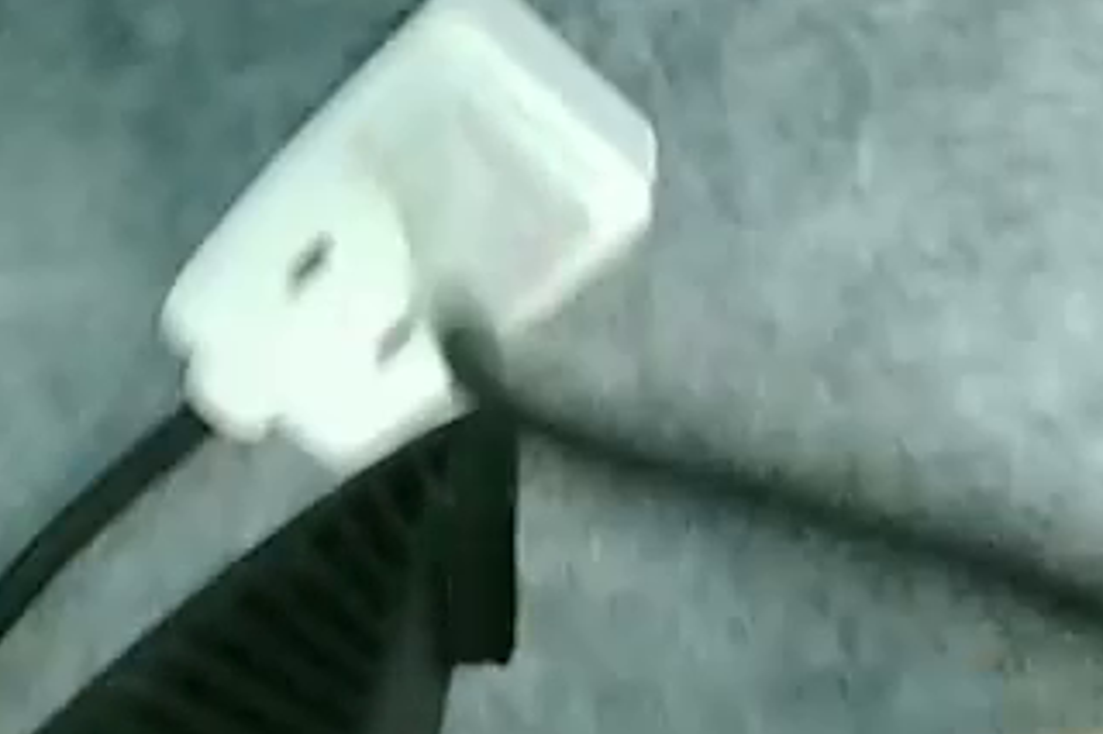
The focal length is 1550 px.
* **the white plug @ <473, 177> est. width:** 3 cm
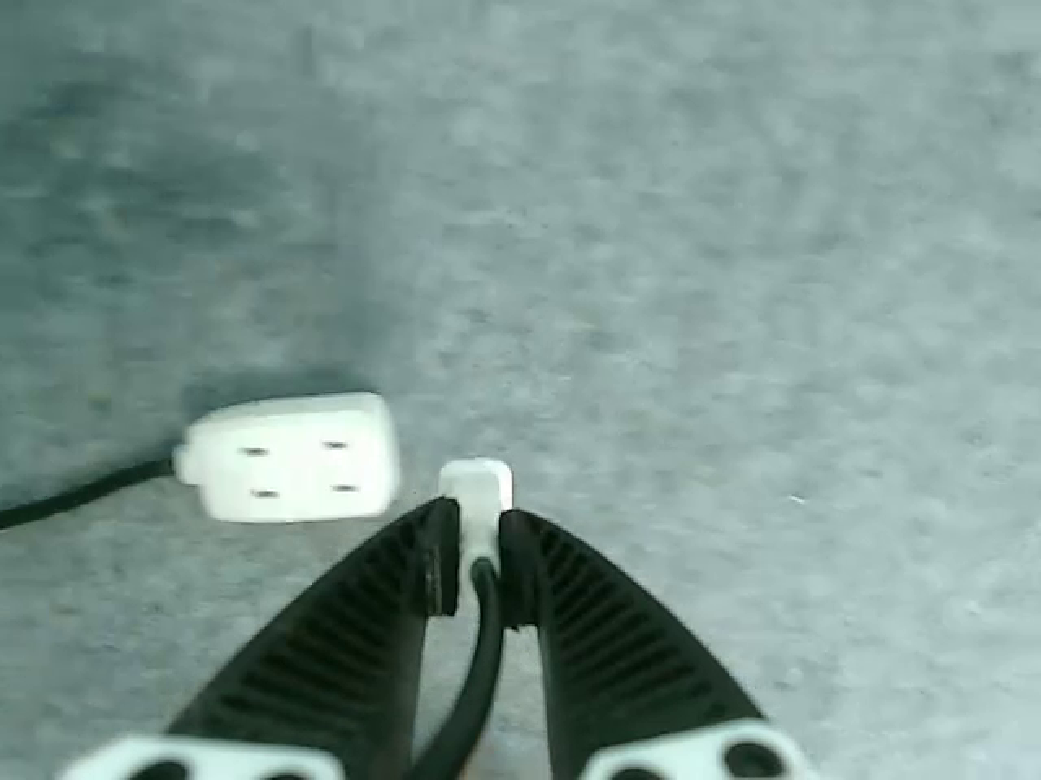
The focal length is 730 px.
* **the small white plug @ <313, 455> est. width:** 3 cm
